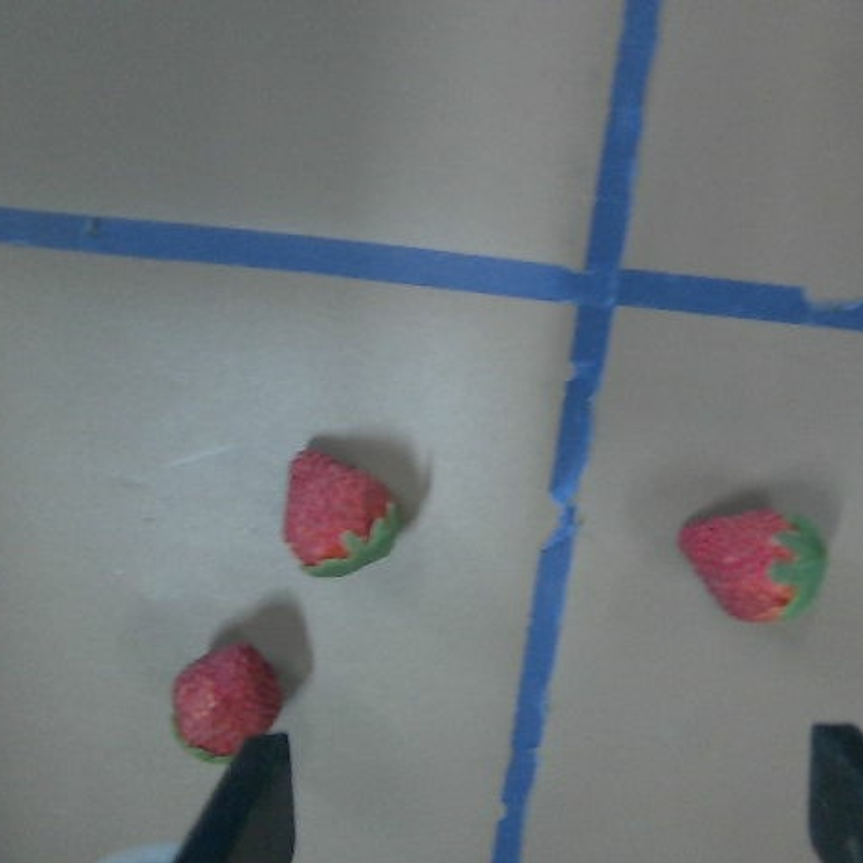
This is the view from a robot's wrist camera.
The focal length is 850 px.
Prompt: Do we move right or left to line up with the strawberry at column 761, row 559?
Response: right

Prompt: How far is the strawberry at column 761, row 559 beyond where the jaws currently end, along the gripper axis? (in meters)
Response: 0.062

